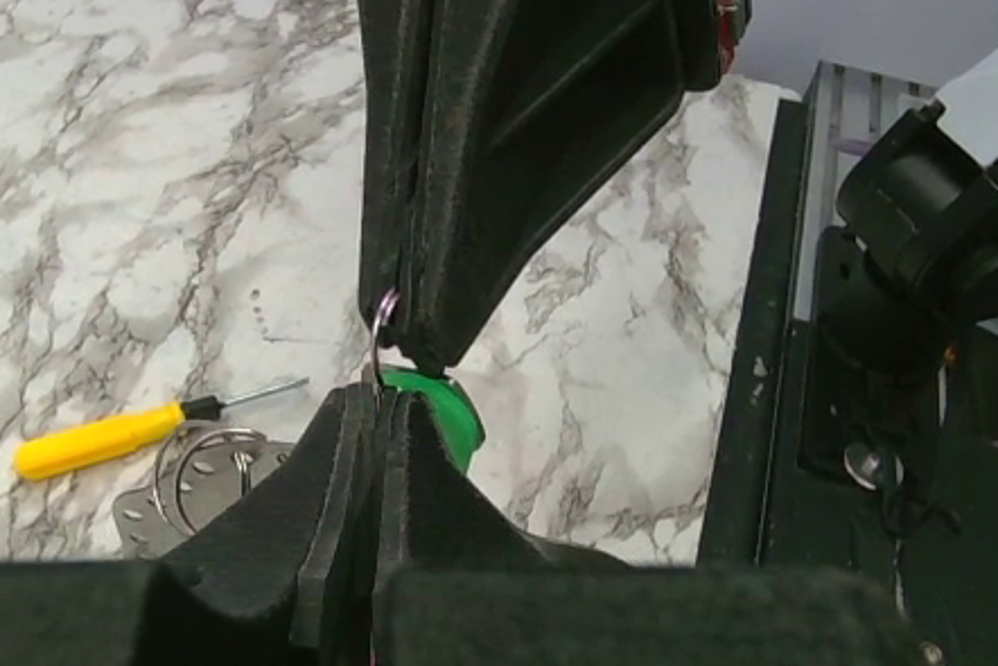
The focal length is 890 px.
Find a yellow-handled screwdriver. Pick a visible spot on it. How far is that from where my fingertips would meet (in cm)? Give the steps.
Where the fingertips would meet: at (382, 412), depth ≈ 14.9 cm
Yellow-handled screwdriver: at (62, 452), depth ≈ 42.6 cm
Ahead = object depth - fingertip depth = 42.6 - 14.9 = 27.7 cm
Right of the fingertips ≈ -16.8 cm
Down from the fingertips ≈ 5.5 cm
Total distance = √(ahead² + right² + down²) = √(27.7² + (-16.8)² + 5.5²) = 32.9 cm
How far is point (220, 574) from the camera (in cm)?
7.2
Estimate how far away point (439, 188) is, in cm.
14.6
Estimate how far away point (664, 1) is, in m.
0.164
